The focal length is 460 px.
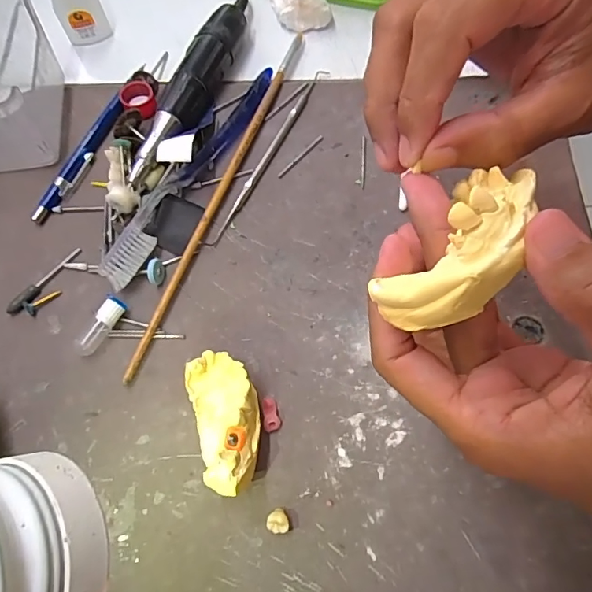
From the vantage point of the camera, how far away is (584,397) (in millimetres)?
138

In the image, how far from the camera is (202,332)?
10.53 inches

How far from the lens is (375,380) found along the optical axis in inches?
10.12

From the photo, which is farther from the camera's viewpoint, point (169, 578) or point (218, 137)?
point (218, 137)

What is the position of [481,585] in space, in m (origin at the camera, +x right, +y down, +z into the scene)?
(0.090, 0.140, 0.223)

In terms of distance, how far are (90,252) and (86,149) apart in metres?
0.08

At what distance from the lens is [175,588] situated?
0.22 metres

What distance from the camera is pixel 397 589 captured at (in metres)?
0.22

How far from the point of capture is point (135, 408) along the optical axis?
0.25 meters

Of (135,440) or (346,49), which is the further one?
(346,49)

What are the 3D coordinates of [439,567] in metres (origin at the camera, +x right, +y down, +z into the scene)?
(0.070, 0.133, 0.225)

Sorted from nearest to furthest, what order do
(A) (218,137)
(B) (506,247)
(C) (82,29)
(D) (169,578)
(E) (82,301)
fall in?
(B) (506,247)
(D) (169,578)
(E) (82,301)
(A) (218,137)
(C) (82,29)

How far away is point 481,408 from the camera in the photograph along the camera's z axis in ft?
0.49

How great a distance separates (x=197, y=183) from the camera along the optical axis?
299mm

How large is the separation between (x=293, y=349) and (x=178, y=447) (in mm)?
82

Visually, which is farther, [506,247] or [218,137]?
[218,137]

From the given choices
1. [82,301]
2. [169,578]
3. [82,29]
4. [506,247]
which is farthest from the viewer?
[82,29]

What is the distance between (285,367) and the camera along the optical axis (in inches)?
10.21

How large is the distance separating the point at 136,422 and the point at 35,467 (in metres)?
0.10

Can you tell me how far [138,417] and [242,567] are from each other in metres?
0.09

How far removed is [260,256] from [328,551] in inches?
6.54

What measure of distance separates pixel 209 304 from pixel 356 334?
8.9 cm

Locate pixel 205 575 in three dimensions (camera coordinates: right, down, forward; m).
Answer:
(-0.045, 0.136, 0.224)
